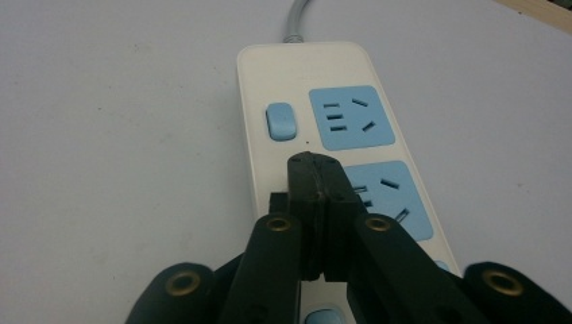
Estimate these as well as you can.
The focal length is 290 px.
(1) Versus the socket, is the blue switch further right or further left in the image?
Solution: left
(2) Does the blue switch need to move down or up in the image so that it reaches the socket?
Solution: down
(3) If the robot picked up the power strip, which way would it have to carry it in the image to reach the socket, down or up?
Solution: down
